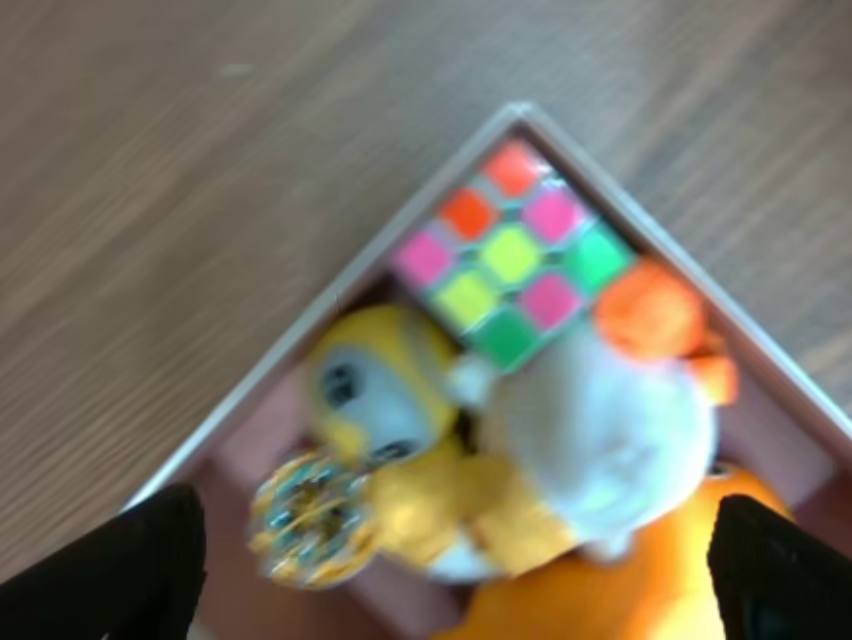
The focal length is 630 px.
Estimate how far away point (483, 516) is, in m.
0.212
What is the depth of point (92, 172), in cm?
27.2
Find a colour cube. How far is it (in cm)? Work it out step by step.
Pixel: (512, 259)
Edges: (444, 324), (576, 195)
Apparent span = sqrt((576 - 444)^2 + (324 - 195)^2) = 185 px
Real span: about 5.9 cm
Depth = focal length * real span / apparent span = 630 * 5.9 / 185 = 20.1 cm
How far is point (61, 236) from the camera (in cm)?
27.7
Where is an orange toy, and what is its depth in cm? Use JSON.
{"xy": [639, 600], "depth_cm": 20.4}
